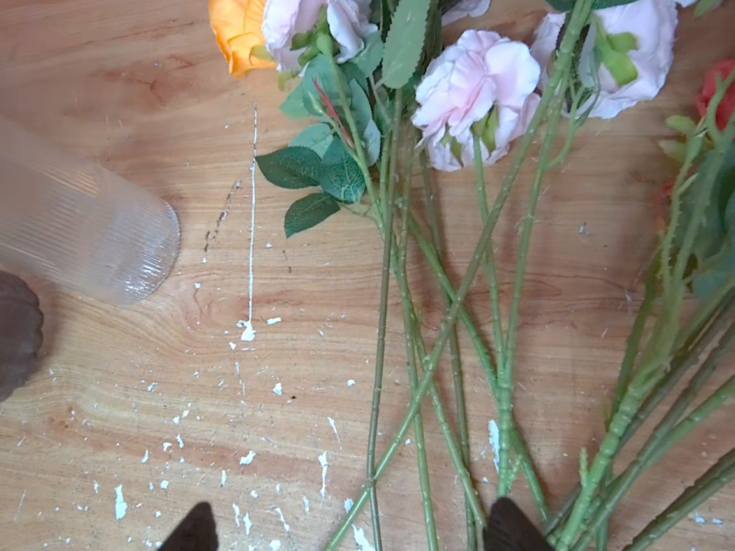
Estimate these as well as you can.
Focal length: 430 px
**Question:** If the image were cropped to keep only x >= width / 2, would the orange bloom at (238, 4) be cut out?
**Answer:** yes

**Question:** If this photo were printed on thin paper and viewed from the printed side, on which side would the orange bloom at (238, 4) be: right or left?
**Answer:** left

